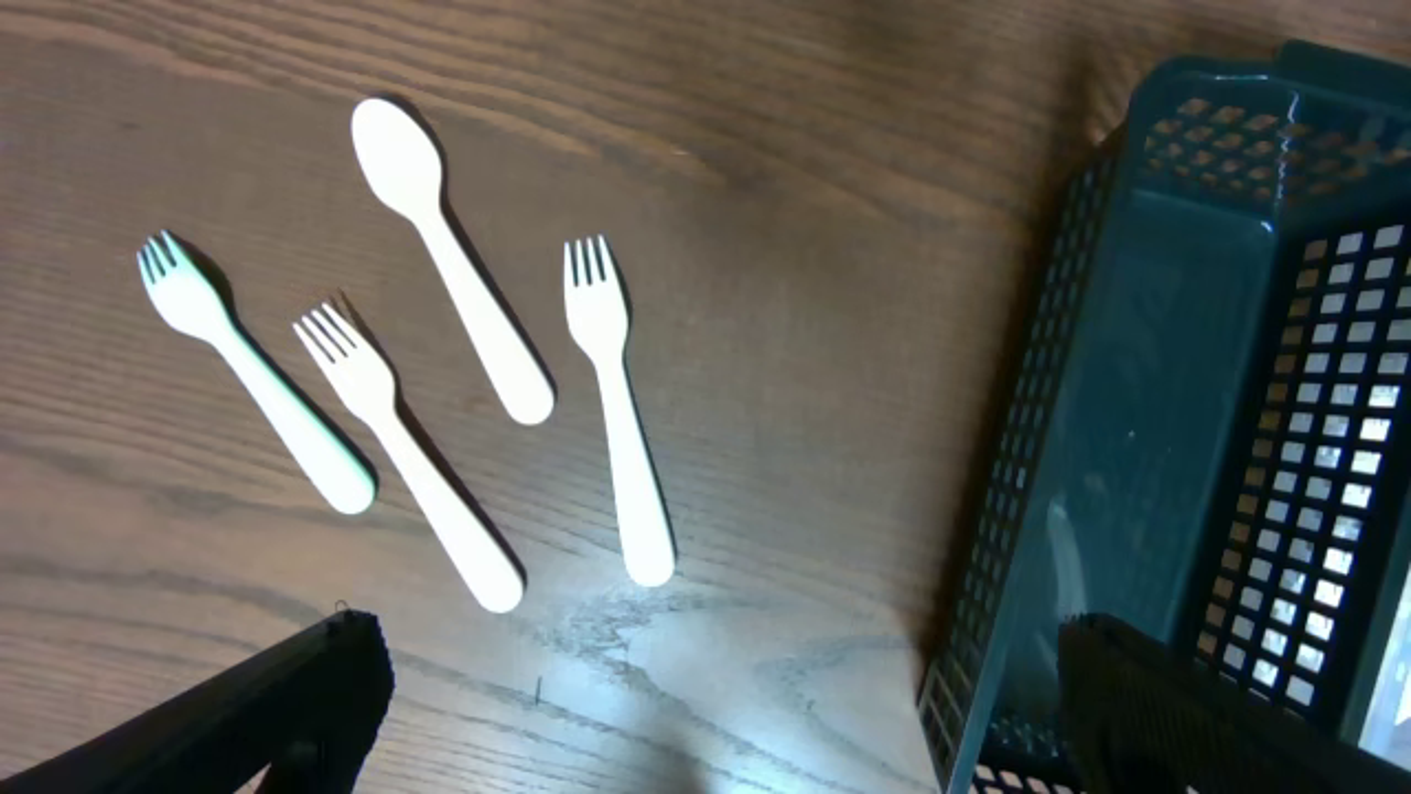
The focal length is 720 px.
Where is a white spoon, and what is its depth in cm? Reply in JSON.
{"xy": [400, 157], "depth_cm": 32.0}
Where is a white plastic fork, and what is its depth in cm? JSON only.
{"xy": [356, 367], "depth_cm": 32.7}
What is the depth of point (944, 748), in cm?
27.4
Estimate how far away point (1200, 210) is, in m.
0.319
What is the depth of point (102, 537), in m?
0.335
